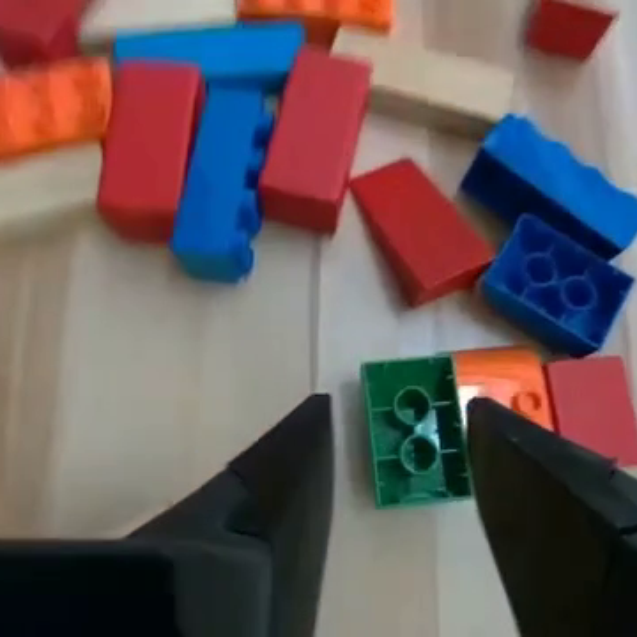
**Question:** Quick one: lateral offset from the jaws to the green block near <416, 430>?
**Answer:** Estimate: 11 mm to the right.

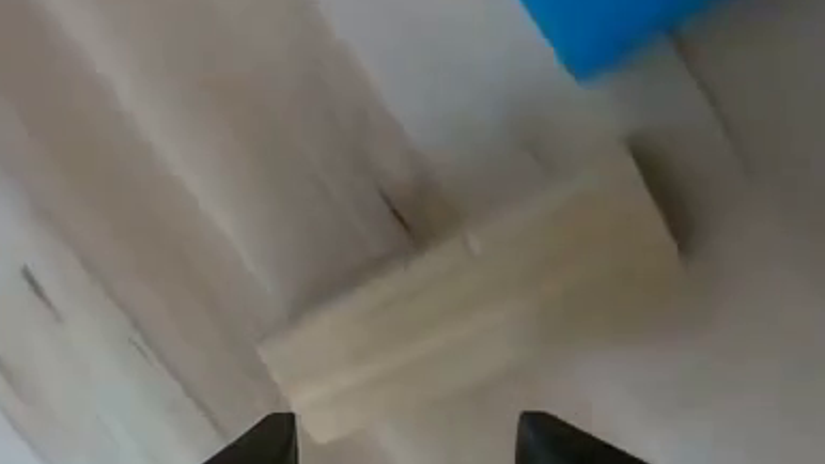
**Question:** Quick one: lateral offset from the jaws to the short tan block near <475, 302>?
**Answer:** Estimate: 13 mm to the right.

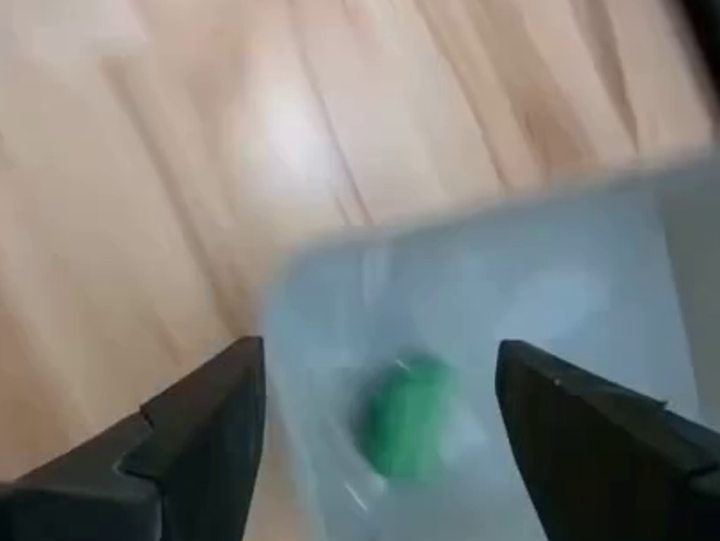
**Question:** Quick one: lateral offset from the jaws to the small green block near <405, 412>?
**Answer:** Estimate: 18 mm to the right.

